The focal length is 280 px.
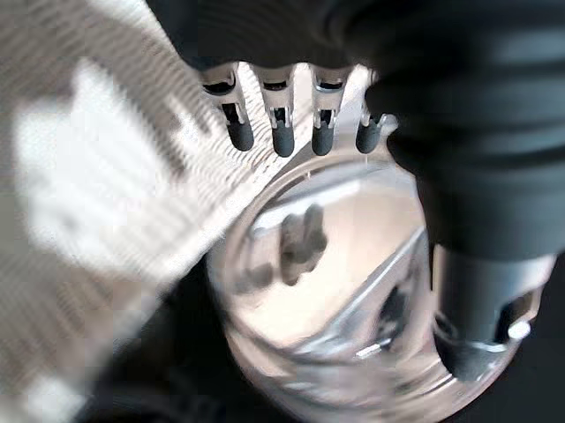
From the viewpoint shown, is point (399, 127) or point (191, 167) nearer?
point (399, 127)

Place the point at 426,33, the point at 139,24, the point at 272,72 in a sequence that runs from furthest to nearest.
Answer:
1. the point at 139,24
2. the point at 272,72
3. the point at 426,33

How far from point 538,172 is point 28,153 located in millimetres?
246

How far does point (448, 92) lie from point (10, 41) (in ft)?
0.748

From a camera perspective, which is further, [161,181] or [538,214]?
[161,181]

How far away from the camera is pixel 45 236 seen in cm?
18.9

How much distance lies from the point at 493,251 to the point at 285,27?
0.070 meters

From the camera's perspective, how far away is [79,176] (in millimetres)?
191

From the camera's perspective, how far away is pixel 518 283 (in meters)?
0.064

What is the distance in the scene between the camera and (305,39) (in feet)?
0.224

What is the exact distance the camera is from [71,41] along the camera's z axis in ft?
0.543

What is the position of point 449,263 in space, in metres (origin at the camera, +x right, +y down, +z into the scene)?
(0.041, 0.009, 0.070)

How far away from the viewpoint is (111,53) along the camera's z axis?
0.580ft

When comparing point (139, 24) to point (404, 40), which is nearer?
point (404, 40)

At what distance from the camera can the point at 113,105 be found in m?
0.189

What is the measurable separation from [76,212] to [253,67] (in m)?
0.176

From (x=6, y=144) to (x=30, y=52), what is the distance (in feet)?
0.184

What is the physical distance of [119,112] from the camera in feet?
0.628

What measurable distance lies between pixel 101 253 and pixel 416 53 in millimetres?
231

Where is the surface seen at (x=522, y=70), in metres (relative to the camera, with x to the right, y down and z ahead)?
(0.037, -0.025, 0.044)

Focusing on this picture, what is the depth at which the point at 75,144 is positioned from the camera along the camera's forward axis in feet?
0.608

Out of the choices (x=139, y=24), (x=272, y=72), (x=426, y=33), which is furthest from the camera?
(x=139, y=24)

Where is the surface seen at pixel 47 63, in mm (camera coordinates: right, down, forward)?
(-145, -98, 164)
